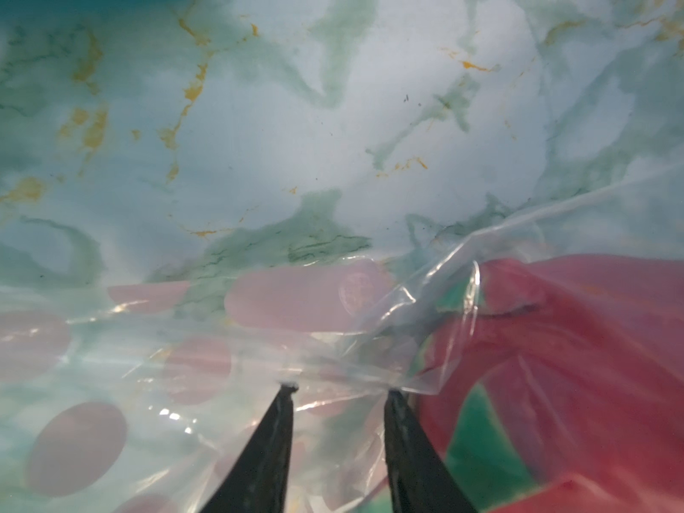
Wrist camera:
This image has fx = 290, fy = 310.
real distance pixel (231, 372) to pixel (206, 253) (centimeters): 6
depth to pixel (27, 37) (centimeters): 8
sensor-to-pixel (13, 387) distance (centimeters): 12
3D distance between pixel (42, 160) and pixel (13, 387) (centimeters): 9
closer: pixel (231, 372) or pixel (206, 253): pixel (206, 253)
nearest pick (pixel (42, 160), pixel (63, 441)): pixel (42, 160)
